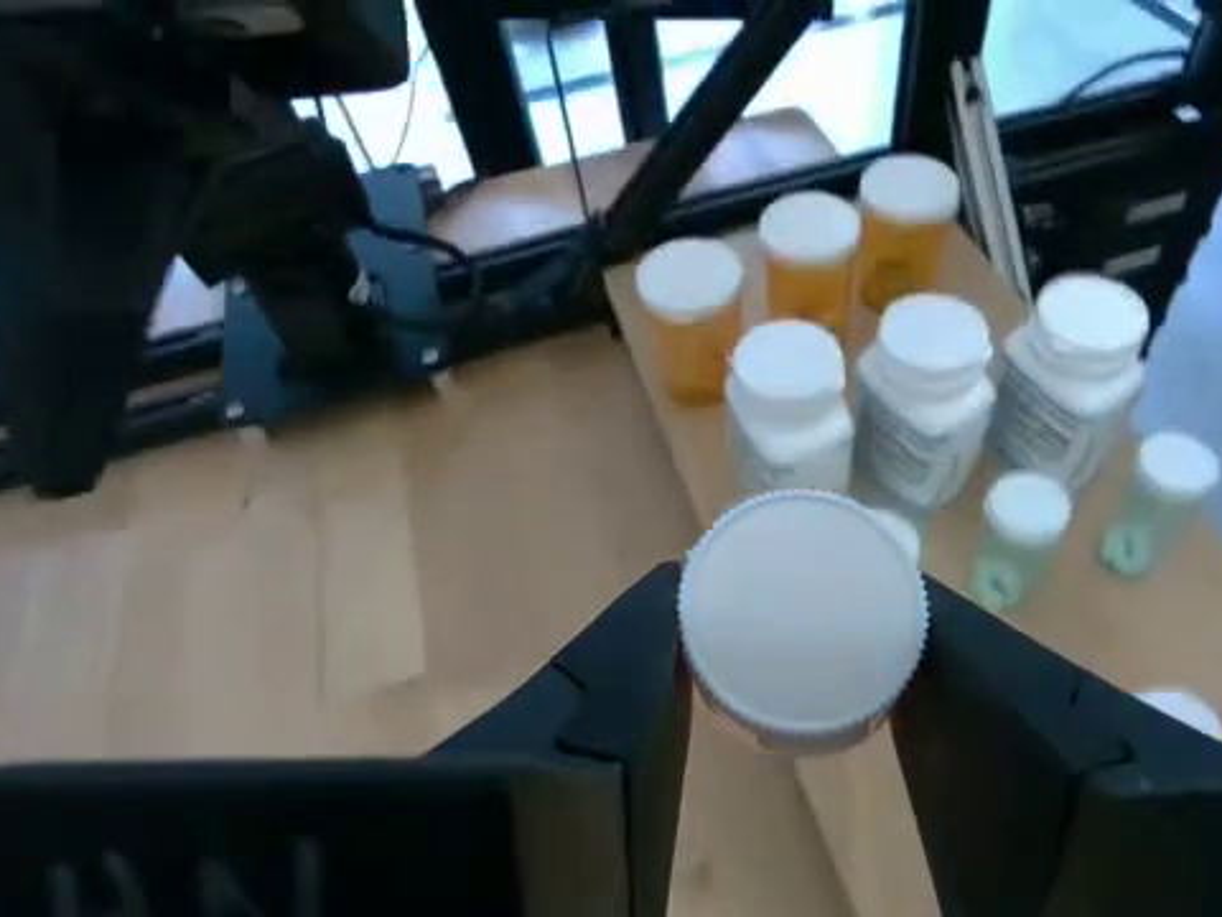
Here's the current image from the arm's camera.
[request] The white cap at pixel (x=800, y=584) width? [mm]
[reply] 26mm
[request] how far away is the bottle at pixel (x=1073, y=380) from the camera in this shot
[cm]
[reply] 30.2cm
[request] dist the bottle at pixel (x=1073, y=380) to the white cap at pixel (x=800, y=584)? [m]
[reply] 0.250m
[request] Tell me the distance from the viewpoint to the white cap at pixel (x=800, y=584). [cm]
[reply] 8.7cm
